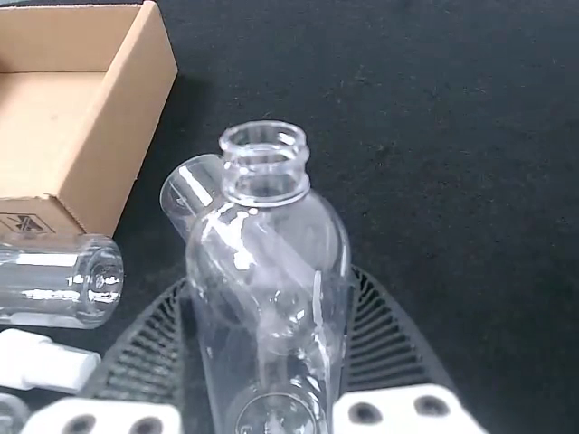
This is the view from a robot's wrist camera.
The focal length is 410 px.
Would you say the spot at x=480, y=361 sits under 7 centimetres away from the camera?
no

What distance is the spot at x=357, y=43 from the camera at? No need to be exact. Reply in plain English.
It's roughly 27 centimetres from the lens.

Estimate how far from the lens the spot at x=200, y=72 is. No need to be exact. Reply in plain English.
It's roughly 27 centimetres from the lens.

